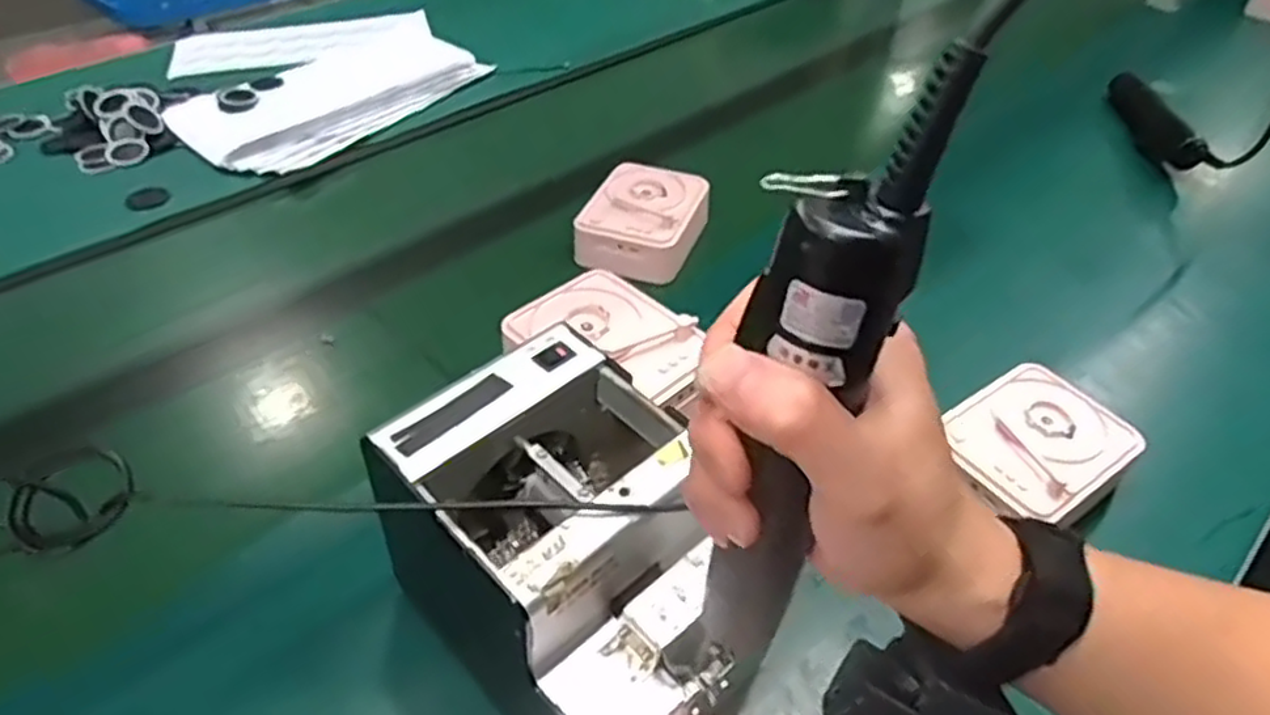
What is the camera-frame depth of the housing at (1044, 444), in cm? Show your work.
Opposite edges: (984, 387), (1098, 502)
Actual span parallel to the image plane ~ 11.1 cm
Span in pixels = sqrt((1098 - 984)**2 + (502 - 387)**2) = 162 px
Focal length ~ 820 px
Depth = focal length * actual span / span in pixels = 820 * 11.1 / 162 = 56.2 cm
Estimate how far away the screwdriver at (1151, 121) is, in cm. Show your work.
Opposite edges: (1109, 82), (1193, 167)
Actual span parallel to the image plane ~ 13.6 cm
Span in pixels = sqrt((1193 - 1109)**2 + (167 - 82)**2) = 120 px
Depth = focal length * actual span / span in pixels = 820 * 13.6 / 120 = 92.9 cm
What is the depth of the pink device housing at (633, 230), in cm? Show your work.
Opposite edges: (573, 222), (707, 222)
Actual span parallel to the image plane ~ 12.6 cm
Span in pixels = 707 - 573 = 134 px
Depth = focal length * actual span / span in pixels = 820 * 12.6 / 134 = 77.1 cm
